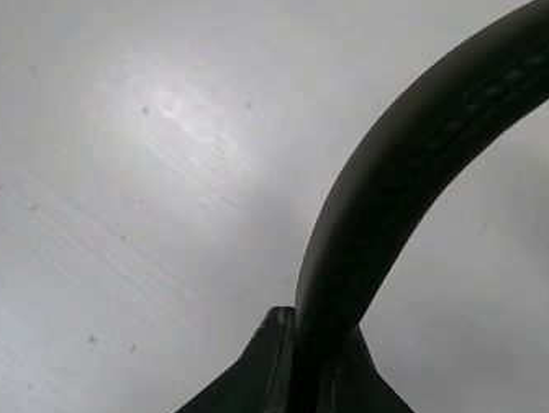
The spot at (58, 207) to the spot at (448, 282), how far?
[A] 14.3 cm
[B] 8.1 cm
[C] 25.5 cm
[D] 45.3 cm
[C] 25.5 cm
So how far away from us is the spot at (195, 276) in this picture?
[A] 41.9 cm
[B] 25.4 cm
[A] 41.9 cm
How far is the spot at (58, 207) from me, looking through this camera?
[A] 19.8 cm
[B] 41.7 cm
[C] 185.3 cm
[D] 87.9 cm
[B] 41.7 cm
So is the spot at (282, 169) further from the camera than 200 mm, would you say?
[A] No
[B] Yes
[B] Yes
